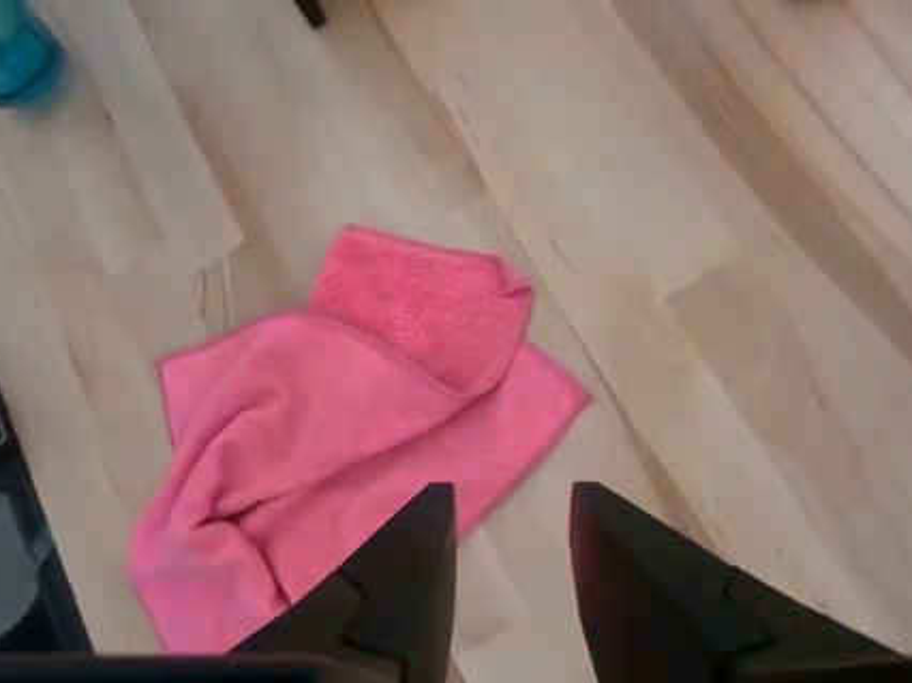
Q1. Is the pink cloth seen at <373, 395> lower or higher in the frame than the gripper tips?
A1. Higher

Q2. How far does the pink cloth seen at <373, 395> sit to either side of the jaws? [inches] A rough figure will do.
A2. Left by 2 in

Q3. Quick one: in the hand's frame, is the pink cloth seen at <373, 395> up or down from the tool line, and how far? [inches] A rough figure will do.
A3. Down by 3 in

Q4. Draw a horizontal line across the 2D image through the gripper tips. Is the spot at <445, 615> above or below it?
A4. Below

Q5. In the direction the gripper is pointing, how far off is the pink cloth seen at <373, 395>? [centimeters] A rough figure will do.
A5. 24 cm

